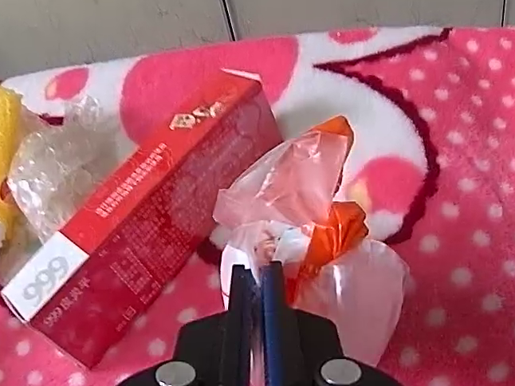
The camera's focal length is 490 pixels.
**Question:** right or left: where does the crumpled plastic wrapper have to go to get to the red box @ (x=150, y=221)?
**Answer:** left

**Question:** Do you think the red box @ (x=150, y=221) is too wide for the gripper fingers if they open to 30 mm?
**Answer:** yes

